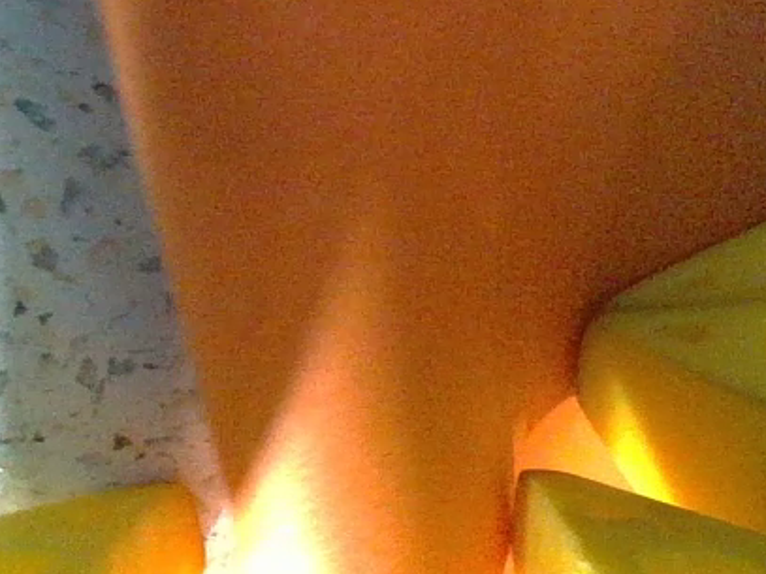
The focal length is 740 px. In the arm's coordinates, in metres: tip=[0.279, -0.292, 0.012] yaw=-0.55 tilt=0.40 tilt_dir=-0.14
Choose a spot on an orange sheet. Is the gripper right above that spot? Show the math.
Orange sheet: pixel (446, 40)
Where the gripper would land: (341, 507)
Error right in the image ≈ 0.012 m
Error up in the image ≈ 0.057 m
Image right, in the arm's axes = (cos(yaw), sin(yaw)) = (cos(-0.55), sin(-0.55)) = (0.853, -0.523)
Image up, in the arm's axes = (-sin(yaw), cos(yaw)) = (0.523, 0.853)
Move = error right · image right + error up · image up = 0.012 · (0.853, -0.523) + 0.057 · (0.523, 0.853) = (0.040, 0.042) m
Goal = tip + move = (0.279, -0.292) + (0.040, 0.042) = (0.319, -0.250) m
Distance to move = √(0.040² + 0.042²) = 0.058 m
Lined up (within 0.02 m)? 0.058 ≥ 0.02, so no
